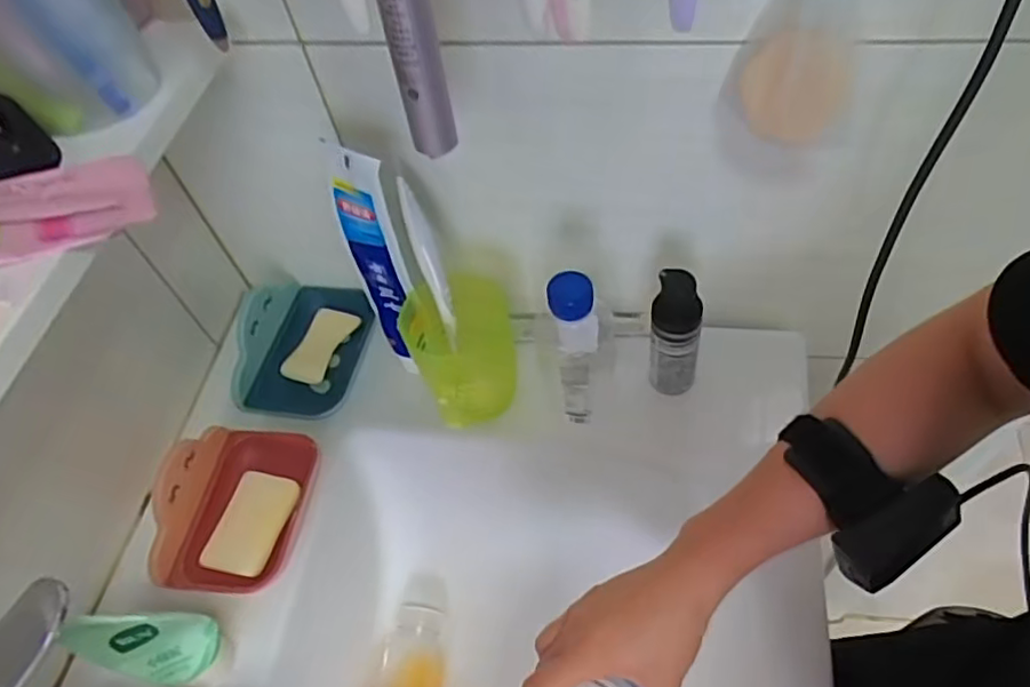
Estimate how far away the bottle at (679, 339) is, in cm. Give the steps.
Endpoints: (677, 268), (675, 395)
Actual size ≈ 10.0 cm
Size in pixels = √((677 - 675)² + (395 - 268)²) = 127 px
Focal length ≈ 680 px
Depth = focal length · actual size / size in pixels = 680 · 10.0 / 127 = 53.5 cm
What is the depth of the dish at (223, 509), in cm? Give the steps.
Endpoints: (151, 494), (310, 494)
Actual size ≈ 11.9 cm
Size in pixels = 310 - 151 = 159 px
Depth = focal length · actual size / size in pixels = 680 · 11.9 / 159 = 50.9 cm
